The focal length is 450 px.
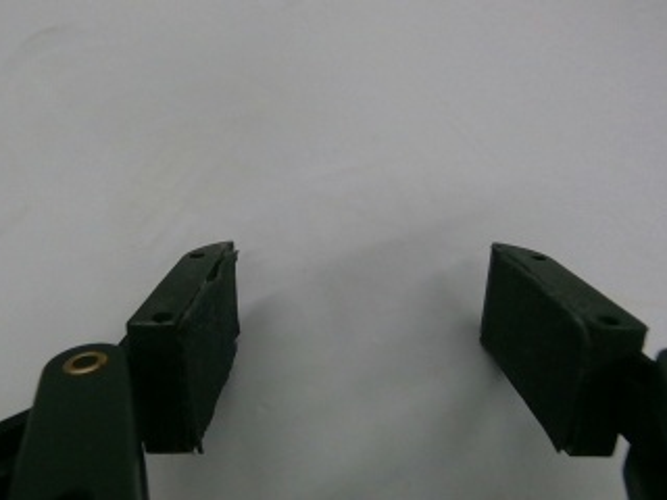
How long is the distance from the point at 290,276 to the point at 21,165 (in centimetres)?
9.6

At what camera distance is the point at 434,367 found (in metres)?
0.110

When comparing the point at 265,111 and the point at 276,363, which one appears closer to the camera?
the point at 276,363

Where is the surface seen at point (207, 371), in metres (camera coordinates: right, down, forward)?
(-0.021, 0.021, 0.076)

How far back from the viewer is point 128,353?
67 mm

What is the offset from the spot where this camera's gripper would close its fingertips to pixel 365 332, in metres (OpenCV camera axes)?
(0.003, 0.013, 0.001)

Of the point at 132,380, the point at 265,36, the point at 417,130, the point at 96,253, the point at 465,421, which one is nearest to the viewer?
the point at 132,380

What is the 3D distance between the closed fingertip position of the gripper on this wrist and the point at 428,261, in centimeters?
2.3

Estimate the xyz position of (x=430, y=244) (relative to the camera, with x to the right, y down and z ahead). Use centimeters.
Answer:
(2.7, -0.1, 12.7)

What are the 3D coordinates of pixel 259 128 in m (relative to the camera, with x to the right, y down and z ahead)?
(-0.024, -0.040, 0.148)

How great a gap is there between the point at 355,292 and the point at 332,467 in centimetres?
4.2

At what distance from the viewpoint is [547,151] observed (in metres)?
0.144

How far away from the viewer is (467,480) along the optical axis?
0.324 ft

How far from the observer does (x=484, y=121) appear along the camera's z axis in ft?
0.491

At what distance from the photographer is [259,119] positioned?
150mm

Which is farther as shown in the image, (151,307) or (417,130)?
(417,130)

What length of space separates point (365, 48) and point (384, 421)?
13.0 centimetres

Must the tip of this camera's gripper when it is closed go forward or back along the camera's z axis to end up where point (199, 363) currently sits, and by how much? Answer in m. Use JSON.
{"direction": "back", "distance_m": 0.042}

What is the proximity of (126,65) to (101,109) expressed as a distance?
2.2cm

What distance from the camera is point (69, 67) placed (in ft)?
0.532

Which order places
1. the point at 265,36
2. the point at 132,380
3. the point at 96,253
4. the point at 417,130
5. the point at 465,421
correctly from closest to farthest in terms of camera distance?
the point at 132,380
the point at 465,421
the point at 96,253
the point at 417,130
the point at 265,36

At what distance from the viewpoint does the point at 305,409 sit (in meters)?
0.105

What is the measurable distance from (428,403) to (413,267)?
35 mm

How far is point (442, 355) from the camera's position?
0.112 m

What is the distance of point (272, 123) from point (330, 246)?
0.165 ft

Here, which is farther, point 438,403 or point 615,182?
point 615,182

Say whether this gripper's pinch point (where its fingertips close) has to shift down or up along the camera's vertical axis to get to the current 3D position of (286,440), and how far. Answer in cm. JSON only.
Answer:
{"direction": "down", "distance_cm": 3.6}
